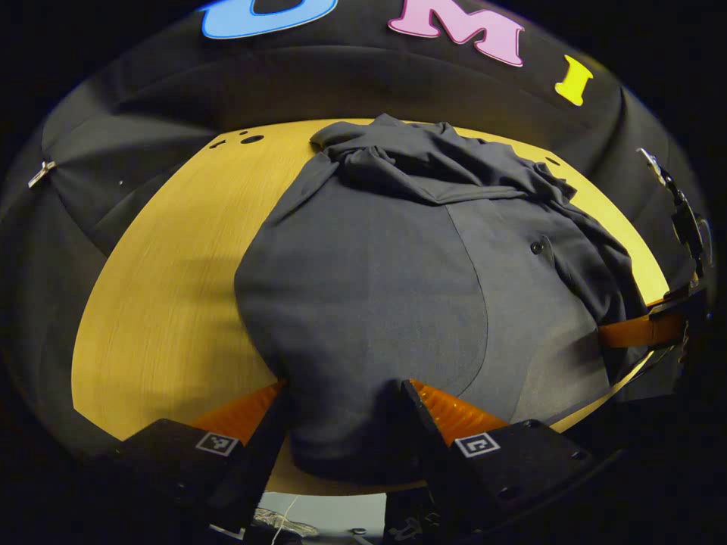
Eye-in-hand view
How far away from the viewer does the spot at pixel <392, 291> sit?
about 0.187 m
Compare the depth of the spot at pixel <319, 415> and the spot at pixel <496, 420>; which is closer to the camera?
the spot at pixel <496, 420>
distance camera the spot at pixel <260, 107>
about 0.434 m
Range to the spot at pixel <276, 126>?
about 0.485 m
